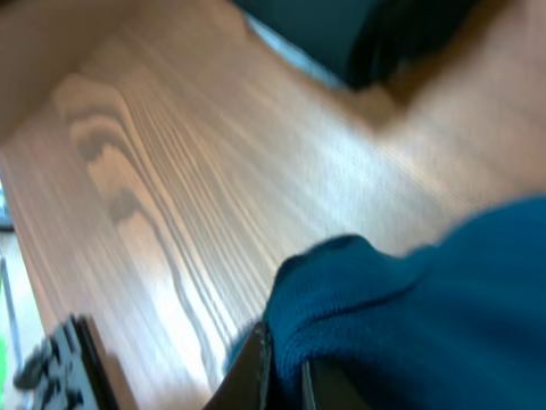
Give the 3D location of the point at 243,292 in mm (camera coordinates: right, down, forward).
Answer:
(-27, 82, 352)

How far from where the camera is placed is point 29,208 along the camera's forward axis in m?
0.547

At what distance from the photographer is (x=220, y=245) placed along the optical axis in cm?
38.1

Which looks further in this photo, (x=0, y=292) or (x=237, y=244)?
(x=0, y=292)

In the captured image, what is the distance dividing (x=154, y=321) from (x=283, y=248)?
0.521ft

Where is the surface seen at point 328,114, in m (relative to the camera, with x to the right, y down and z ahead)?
(0.057, -0.093, 0.378)

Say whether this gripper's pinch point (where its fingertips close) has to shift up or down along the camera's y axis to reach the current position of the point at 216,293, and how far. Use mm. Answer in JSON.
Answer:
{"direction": "down", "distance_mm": 52}

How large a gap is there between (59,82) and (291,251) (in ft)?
1.739

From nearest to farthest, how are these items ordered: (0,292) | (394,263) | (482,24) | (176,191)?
1. (394,263)
2. (482,24)
3. (176,191)
4. (0,292)

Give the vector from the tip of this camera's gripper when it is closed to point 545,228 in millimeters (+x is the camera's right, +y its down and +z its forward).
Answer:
(191, -18, 159)

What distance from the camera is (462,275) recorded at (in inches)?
10.48

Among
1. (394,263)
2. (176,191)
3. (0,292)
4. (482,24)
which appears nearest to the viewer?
(394,263)

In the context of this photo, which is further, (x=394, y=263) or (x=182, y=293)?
(x=182, y=293)

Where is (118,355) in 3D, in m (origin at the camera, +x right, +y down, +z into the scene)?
(-0.160, 0.157, 0.391)

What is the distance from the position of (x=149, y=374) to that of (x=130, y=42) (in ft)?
1.568

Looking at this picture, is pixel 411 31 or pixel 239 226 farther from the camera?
pixel 239 226

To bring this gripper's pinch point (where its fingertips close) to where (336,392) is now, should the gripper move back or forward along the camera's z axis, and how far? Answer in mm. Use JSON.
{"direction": "back", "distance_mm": 36}

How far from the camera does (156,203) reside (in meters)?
0.440

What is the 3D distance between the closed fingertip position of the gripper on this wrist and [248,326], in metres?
0.257

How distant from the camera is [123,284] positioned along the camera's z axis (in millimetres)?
420

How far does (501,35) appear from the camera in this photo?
328 millimetres

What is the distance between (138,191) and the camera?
0.459 m

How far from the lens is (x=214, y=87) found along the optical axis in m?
0.465

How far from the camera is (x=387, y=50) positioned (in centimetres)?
30.7

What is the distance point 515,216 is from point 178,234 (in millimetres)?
321

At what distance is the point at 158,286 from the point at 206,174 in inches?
5.16

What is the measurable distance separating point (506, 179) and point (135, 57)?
20.42 inches
